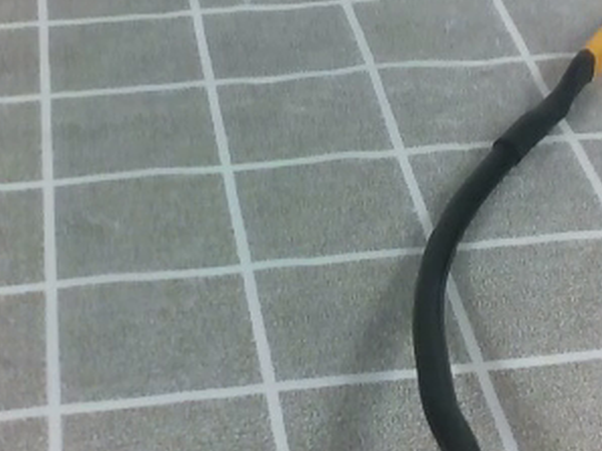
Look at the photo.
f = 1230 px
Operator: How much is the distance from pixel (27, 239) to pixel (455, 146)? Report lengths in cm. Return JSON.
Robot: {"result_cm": 10.7}
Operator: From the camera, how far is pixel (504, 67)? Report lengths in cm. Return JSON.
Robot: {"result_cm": 33.1}
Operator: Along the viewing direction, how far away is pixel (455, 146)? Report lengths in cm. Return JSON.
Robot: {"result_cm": 30.7}
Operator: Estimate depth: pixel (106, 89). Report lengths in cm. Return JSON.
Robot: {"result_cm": 32.8}
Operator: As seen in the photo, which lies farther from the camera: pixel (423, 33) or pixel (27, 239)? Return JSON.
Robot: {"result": "pixel (423, 33)"}
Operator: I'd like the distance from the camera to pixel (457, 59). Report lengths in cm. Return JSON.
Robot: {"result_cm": 33.5}
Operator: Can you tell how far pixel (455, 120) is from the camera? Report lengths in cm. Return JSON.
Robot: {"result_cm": 31.5}
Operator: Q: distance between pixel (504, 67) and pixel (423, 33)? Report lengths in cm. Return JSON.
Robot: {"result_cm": 2.7}
